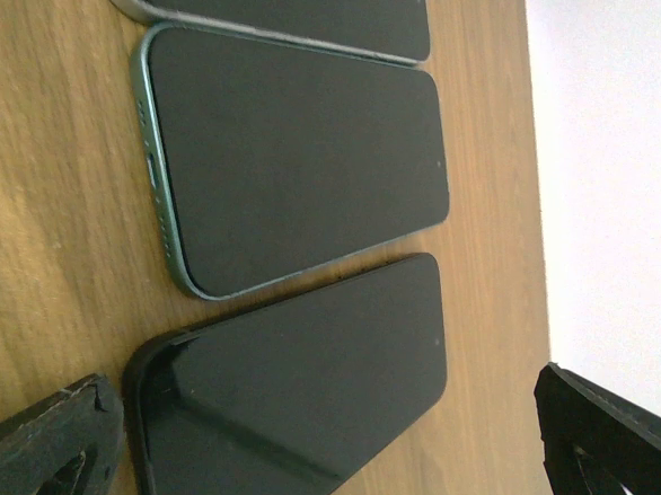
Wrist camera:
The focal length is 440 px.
Give me the direct distance from the spot at (475, 217) to the spot at (593, 220). Use cm. Just the number. 18.4
Please identify which of the spot at (593, 220) and the spot at (271, 354) is nearest the camera. spot at (271, 354)
Quick one: depth of the spot at (205, 268) (cm)? Just the number. 11.3
How far is the spot at (42, 105) from where the picture was taken (cm)? Just the number. 9.1
